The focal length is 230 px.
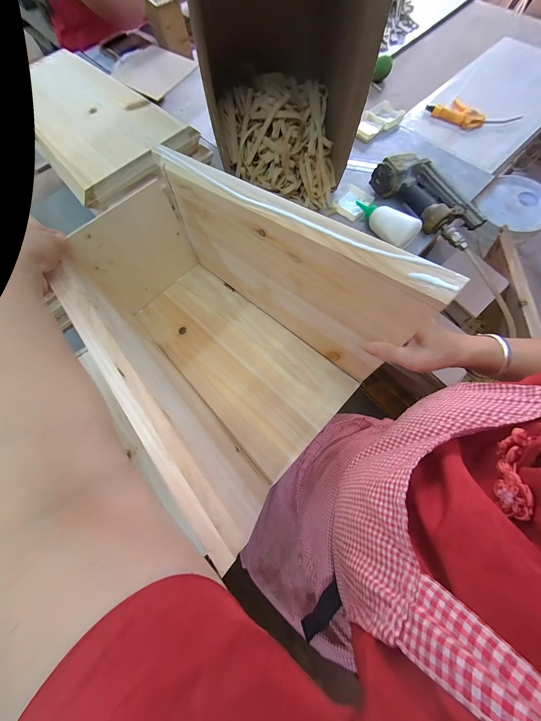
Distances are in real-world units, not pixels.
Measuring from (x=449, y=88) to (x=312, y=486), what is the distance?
3.743 ft

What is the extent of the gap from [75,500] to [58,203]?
773 millimetres

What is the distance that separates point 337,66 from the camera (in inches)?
18.76

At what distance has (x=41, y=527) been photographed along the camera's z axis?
3.79 inches

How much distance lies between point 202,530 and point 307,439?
10.07 inches

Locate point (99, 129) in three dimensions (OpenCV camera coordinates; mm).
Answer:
(-310, -419, 419)

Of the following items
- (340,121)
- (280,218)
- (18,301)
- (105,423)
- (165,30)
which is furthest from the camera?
(165,30)

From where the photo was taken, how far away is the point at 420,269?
0.217 metres

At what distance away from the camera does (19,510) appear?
0.100 metres

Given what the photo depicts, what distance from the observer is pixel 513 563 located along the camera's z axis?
100 mm

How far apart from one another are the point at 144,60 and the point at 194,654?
1.165 metres

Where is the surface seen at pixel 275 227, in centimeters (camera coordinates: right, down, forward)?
(0.6, -16.3, 28.4)

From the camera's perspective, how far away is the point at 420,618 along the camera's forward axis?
0.104 metres

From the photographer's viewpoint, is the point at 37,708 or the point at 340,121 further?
the point at 340,121

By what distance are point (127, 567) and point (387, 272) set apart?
28.0 cm

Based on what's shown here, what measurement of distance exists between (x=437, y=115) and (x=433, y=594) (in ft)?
3.351

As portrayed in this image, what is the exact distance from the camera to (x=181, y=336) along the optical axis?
45.3 centimetres

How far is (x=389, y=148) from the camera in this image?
607 mm

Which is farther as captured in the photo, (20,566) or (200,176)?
(200,176)

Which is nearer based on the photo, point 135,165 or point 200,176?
point 200,176

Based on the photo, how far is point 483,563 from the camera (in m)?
0.105

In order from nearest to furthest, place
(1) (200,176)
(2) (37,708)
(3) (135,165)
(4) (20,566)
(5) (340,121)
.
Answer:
(2) (37,708) < (4) (20,566) < (1) (200,176) < (3) (135,165) < (5) (340,121)

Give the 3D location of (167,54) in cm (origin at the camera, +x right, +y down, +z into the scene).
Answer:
(-29.6, -88.2, 66.5)
